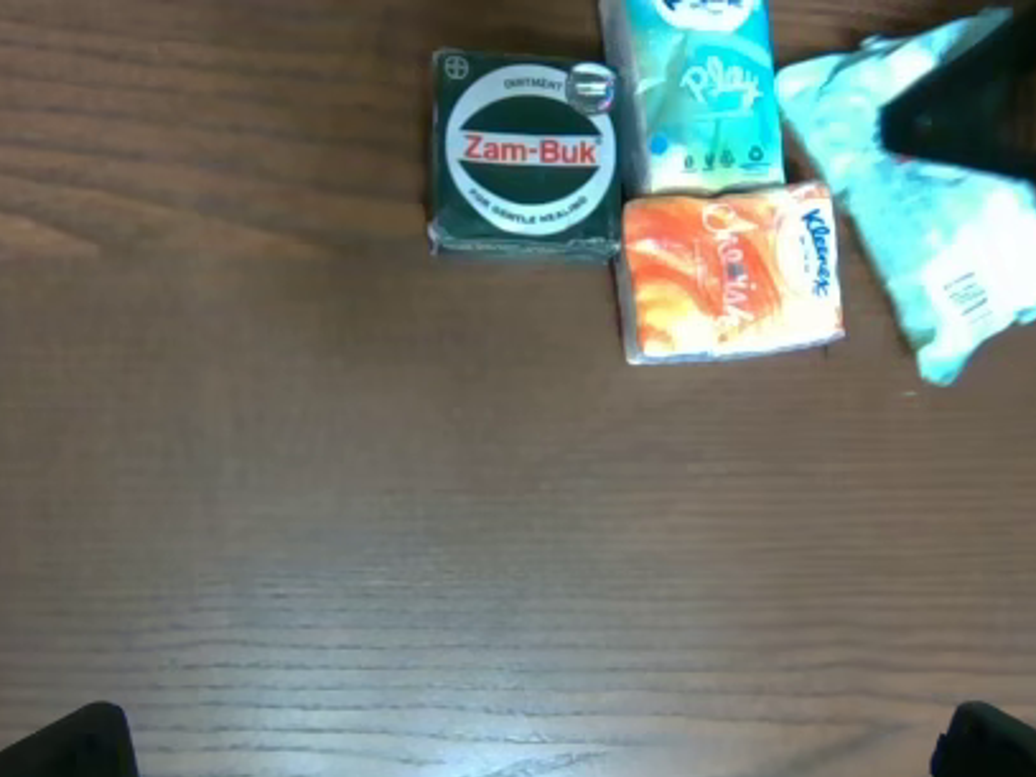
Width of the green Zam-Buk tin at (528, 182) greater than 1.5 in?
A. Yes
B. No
A

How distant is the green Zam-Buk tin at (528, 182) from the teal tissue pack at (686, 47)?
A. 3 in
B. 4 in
A

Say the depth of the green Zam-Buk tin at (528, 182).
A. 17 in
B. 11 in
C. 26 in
B

